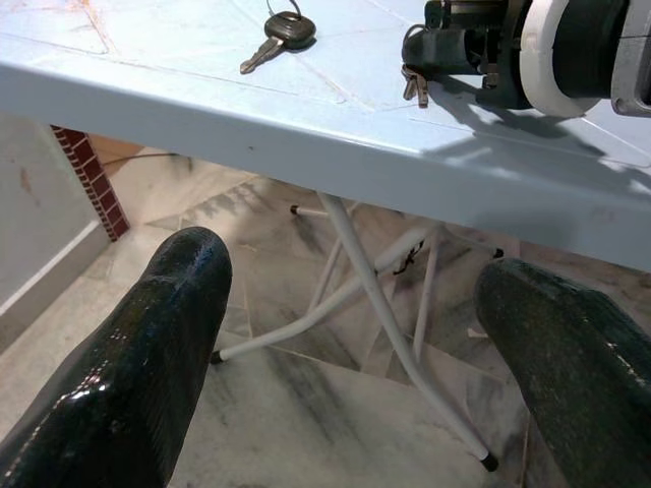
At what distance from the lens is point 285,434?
826mm

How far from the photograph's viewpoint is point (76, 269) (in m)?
1.016

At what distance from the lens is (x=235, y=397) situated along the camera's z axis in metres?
0.861

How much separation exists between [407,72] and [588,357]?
241mm

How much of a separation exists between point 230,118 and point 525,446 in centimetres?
87.9

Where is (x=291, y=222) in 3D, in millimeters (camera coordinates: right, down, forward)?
(-103, -61, 1173)

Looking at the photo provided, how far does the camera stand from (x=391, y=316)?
27.41 inches

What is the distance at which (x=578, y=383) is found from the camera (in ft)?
0.221

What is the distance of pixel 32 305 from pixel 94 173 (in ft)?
1.090

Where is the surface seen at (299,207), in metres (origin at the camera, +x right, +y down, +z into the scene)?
(-0.081, -0.103, 1.192)

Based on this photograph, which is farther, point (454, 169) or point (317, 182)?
point (317, 182)

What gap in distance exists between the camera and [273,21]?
0.298 meters

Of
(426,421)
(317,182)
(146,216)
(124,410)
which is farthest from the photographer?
(146,216)

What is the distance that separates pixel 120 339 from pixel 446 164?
18.7 cm

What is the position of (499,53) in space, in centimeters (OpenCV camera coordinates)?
(8.4, -9.3, 19.9)

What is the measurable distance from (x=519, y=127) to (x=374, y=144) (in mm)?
85

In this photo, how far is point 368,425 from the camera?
83.8 cm

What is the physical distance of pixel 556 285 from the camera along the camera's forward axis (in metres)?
0.078

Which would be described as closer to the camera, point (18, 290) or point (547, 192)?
point (547, 192)

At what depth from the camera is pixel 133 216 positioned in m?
1.169

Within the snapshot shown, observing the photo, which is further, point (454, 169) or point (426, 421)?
point (426, 421)

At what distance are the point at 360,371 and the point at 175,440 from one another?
2.843 feet

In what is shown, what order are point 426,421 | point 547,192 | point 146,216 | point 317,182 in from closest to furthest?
point 547,192, point 317,182, point 426,421, point 146,216
